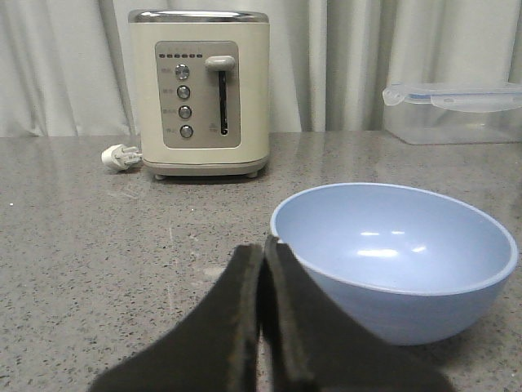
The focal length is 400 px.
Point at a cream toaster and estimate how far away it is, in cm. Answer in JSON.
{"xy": [200, 93], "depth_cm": 41.4}
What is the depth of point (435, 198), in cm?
27.8
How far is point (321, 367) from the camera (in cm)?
6.0
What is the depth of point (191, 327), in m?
0.072
